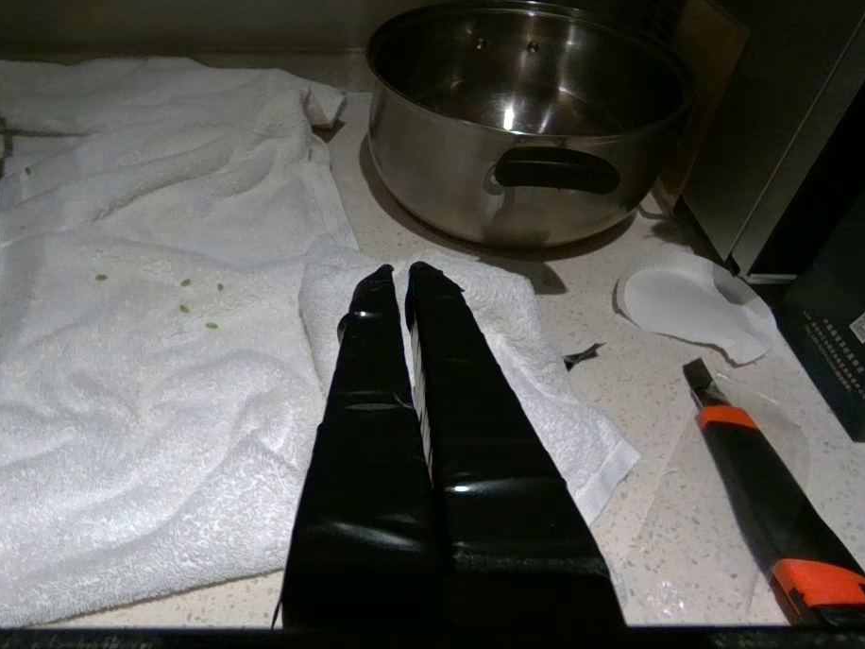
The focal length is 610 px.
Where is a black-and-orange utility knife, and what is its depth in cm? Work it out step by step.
Pixel: (776, 507)
Endpoints: (739, 528), (801, 487)
Span in the image = sqrt((801 - 739)**2 + (528 - 487)**2) = 74 px
Real span ~ 3.7 cm
Depth = focal length * real span / span in the image = 610 * 3.7 / 74 = 30.5 cm
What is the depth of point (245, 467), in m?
0.326
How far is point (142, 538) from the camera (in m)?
0.300
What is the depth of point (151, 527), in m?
0.304
